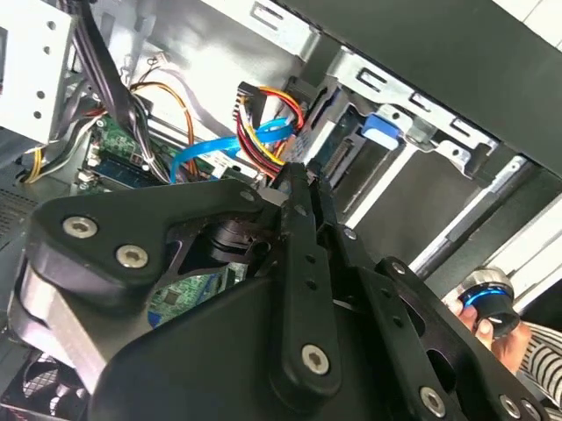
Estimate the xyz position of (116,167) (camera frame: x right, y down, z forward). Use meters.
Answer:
(-0.148, -0.037, 0.316)

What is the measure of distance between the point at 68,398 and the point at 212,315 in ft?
1.17

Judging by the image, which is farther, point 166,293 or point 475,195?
point 166,293

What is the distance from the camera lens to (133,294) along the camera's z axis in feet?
0.21

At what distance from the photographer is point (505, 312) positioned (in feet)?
1.26

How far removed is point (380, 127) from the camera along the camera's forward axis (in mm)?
157

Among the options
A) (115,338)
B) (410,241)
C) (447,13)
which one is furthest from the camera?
(410,241)

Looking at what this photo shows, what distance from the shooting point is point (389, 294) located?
0.308 feet

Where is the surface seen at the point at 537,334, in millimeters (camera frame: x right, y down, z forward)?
(514, 250, 684)

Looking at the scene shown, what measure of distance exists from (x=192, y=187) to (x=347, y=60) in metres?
0.08

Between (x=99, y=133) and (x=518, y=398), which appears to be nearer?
(x=518, y=398)

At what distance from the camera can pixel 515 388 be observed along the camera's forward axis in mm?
84

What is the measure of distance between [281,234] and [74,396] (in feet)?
1.15

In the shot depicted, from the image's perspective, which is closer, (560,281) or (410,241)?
(410,241)

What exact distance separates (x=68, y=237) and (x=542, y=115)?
6.70 inches

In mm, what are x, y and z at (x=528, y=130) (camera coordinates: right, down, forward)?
(103, -33, 143)

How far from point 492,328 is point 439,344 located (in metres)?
0.35

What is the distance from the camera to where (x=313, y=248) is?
0.318 feet

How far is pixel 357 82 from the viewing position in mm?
139

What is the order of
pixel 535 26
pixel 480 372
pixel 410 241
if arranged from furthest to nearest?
1. pixel 535 26
2. pixel 410 241
3. pixel 480 372

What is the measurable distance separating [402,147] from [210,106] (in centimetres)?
20.0

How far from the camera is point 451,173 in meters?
0.22

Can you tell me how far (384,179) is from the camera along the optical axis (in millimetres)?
178
